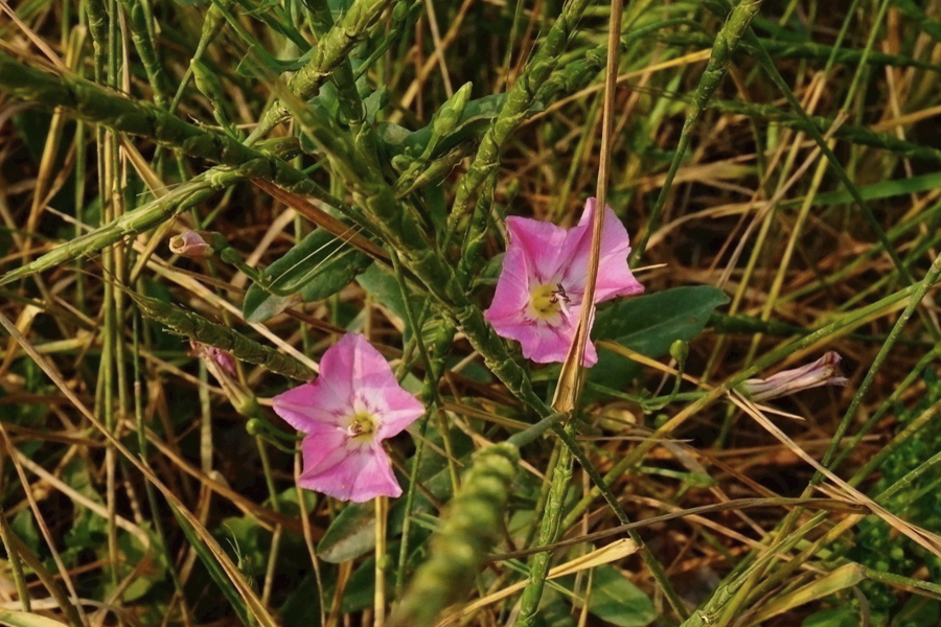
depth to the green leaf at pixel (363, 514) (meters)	0.277
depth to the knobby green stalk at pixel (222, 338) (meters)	0.211
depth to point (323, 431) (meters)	0.256
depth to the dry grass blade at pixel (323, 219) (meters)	0.243
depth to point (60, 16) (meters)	0.364
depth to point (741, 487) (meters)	0.316
